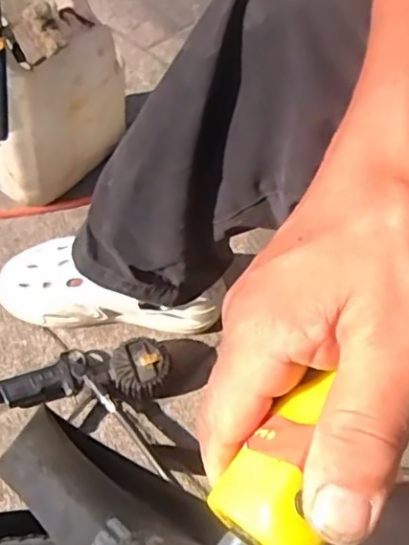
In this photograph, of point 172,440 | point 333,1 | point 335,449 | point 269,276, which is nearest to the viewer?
point 335,449

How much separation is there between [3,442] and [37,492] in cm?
38.4

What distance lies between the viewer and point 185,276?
24.06 inches

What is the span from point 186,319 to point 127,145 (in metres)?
0.269

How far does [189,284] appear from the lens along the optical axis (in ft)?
2.077

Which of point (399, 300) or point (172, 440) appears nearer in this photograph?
point (399, 300)

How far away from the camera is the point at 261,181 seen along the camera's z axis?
0.494m

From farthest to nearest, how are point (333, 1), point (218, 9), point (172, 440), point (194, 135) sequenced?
point (172, 440)
point (194, 135)
point (218, 9)
point (333, 1)

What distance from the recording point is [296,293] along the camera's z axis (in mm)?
211

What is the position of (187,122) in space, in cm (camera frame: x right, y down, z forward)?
(-1.3, -11.2, 45.1)

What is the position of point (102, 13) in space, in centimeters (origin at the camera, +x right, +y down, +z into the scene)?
(-19.3, -49.1, 113.3)

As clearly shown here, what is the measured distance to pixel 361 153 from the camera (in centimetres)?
23.0

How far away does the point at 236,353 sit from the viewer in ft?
0.723

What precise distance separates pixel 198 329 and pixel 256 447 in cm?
51.3

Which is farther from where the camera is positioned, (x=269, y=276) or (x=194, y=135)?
(x=194, y=135)

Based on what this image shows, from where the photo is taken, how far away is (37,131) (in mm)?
731

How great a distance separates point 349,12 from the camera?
357 mm

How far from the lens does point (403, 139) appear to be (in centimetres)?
22.7

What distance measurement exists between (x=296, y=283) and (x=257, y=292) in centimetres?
1.5

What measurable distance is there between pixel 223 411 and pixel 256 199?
305 millimetres

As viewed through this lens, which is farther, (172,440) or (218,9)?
(172,440)

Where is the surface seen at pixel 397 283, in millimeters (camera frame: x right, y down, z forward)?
(61, 3, 201)
